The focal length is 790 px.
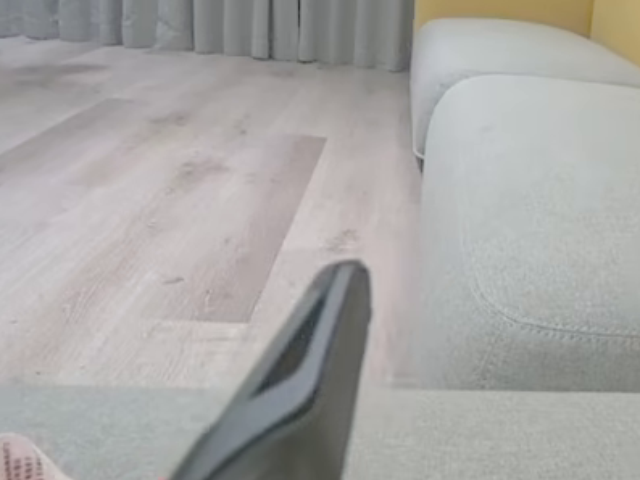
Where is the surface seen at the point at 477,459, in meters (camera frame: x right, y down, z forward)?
(0.068, 0.097, 0.341)

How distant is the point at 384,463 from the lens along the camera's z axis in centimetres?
34.3

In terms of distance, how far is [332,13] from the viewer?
355.2 cm

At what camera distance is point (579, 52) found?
6.448 feet

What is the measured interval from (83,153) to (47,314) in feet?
2.906

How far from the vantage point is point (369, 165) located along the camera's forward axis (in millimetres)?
2110

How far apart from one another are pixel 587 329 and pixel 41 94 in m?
2.442

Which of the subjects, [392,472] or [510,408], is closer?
[392,472]

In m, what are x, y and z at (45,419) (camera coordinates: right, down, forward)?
(-0.121, 0.082, 0.402)

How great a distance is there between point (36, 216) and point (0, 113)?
0.873m

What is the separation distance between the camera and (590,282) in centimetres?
58.9

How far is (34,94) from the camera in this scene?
106.22 inches

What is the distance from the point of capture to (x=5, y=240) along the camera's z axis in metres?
1.570

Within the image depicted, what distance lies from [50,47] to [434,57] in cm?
205.4

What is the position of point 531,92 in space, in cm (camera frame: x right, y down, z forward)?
(34.6, -24.6, 126.9)

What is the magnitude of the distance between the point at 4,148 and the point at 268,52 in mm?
1744

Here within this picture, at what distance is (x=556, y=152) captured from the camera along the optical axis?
2.941 feet

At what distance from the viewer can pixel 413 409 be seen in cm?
39.4

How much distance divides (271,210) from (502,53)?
640 mm

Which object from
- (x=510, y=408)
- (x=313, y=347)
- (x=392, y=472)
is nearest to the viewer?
(x=313, y=347)

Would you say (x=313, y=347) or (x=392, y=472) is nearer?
(x=313, y=347)

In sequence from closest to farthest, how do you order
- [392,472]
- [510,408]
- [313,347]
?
[313,347] < [392,472] < [510,408]
